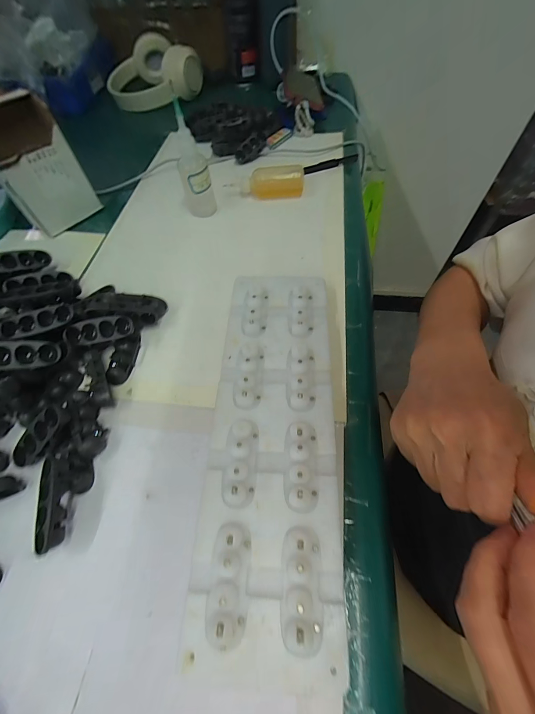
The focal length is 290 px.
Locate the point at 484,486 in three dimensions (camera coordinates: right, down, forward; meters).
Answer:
(0.111, 0.066, 0.150)

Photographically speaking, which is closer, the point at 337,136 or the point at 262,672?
the point at 262,672

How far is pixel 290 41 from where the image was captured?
61.9 centimetres

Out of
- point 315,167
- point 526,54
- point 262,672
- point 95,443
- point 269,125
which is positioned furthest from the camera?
point 526,54

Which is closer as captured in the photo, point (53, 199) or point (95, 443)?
point (95, 443)

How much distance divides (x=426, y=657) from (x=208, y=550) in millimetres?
282

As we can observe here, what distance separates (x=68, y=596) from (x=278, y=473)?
16.9 cm

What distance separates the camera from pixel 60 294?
296 mm

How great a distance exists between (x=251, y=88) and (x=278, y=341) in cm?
70.0

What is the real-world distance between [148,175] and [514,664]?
2.013ft

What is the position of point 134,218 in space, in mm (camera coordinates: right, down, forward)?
(-186, -194, 413)

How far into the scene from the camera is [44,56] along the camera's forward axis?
0.591 metres

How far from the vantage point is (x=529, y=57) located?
80.0 centimetres

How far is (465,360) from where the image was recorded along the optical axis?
0.204 meters

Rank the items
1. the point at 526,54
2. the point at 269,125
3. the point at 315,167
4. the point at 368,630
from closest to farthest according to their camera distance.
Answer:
the point at 368,630 < the point at 315,167 < the point at 269,125 < the point at 526,54

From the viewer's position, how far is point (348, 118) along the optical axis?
1.880 feet

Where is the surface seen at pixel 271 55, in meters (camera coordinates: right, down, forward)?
(0.009, -0.642, 0.627)

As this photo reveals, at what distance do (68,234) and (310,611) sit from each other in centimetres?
49.8

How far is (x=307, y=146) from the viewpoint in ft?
1.602

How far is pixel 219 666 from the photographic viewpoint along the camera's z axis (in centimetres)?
17.0

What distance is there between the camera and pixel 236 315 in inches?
11.81

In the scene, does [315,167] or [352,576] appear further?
[315,167]

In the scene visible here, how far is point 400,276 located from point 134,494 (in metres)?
1.251
